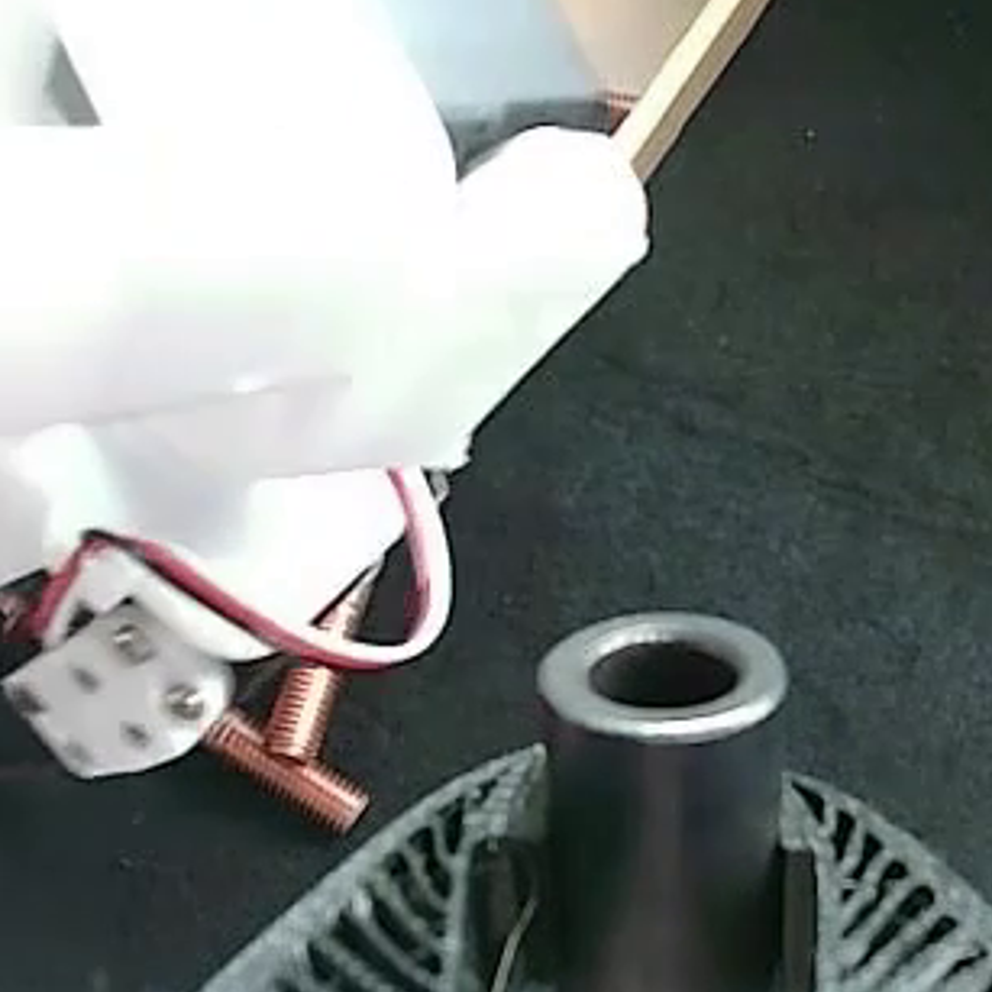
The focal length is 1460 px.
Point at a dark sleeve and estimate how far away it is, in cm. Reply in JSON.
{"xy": [657, 754], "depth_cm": 11.3}
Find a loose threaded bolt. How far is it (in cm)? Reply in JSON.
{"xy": [298, 744], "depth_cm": 28.4}
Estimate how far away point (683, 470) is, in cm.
33.3
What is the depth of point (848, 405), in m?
0.35
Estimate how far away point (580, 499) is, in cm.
32.4
